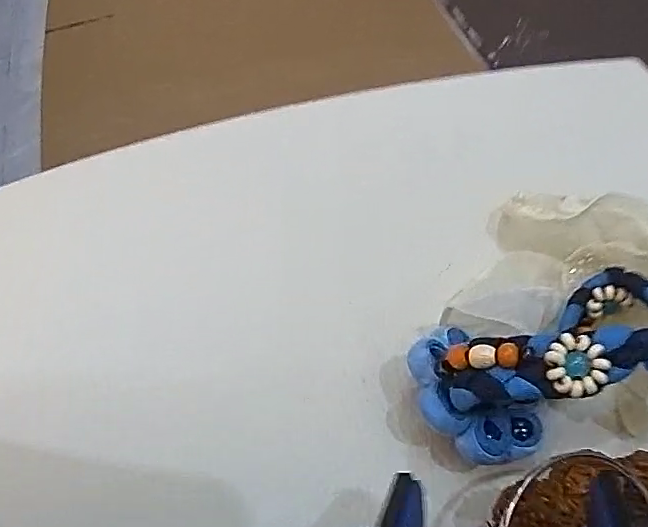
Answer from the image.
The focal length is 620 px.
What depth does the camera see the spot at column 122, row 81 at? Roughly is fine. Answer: Around 86 cm
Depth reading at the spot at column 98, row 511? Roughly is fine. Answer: Around 13 cm
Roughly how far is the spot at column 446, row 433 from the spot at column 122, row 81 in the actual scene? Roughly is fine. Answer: Around 85 cm
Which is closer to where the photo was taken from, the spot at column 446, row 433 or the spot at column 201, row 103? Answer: The spot at column 446, row 433
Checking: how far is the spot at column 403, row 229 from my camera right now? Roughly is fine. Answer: Around 18 cm
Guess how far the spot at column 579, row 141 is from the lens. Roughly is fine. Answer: Around 21 cm
